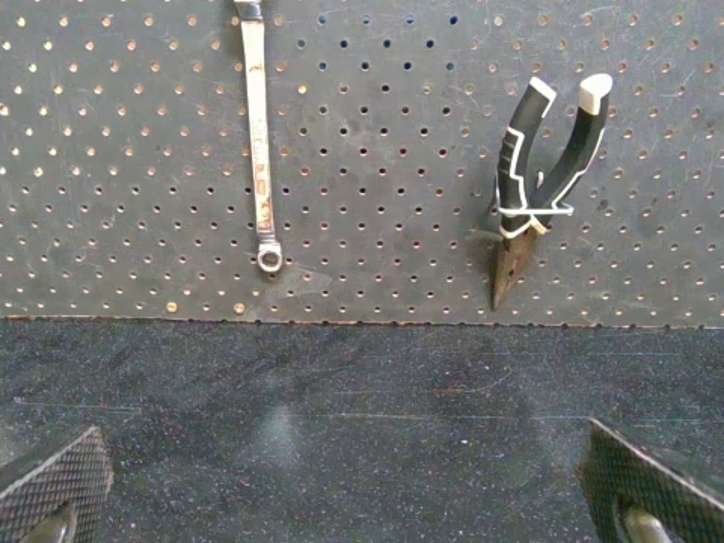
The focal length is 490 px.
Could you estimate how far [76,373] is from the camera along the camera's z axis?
1.053 feet

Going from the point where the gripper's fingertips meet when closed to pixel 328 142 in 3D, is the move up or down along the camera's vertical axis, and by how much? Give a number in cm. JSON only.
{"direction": "up", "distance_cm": 12.0}

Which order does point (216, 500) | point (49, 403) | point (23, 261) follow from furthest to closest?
point (23, 261), point (49, 403), point (216, 500)

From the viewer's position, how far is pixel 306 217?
1.119ft

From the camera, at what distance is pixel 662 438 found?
29.0 cm

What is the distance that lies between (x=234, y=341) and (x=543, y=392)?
0.705 feet

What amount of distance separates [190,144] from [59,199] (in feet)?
0.35

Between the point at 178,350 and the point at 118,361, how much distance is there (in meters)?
0.04

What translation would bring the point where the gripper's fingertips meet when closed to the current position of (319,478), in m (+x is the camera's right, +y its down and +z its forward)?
(-0.017, 0.074, 0.162)

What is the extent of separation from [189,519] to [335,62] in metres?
0.27

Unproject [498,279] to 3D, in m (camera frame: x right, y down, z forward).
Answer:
(0.098, 0.006, 0.360)

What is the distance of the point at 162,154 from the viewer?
320mm

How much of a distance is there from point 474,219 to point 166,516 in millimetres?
258

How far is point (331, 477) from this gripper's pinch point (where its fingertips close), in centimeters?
17.9

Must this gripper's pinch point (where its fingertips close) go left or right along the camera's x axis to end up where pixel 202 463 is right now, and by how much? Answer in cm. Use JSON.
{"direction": "left", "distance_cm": 8.2}

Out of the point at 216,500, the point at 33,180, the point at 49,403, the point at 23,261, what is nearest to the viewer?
the point at 216,500

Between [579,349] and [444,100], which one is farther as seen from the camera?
[579,349]

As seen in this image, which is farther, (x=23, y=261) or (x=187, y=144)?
(x=23, y=261)

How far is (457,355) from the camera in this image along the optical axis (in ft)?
1.15

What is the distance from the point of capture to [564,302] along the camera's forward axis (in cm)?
37.3

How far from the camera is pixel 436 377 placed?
1.077ft

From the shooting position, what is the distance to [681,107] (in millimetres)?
314

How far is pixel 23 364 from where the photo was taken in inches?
12.86

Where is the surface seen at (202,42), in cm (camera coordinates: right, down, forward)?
(-9.7, -13.9, 29.1)

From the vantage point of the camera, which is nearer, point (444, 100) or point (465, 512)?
point (465, 512)

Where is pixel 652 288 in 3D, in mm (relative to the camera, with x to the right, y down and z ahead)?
(212, 13, 369)

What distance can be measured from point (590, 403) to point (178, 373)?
0.27 m
